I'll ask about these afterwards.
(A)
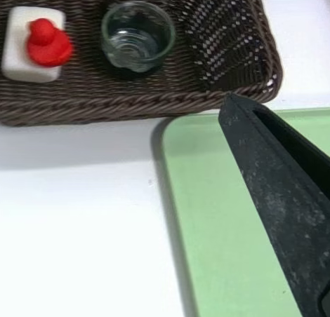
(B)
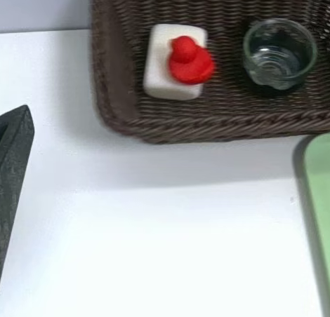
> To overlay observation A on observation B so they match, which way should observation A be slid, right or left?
Right
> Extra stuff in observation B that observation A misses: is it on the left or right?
Left
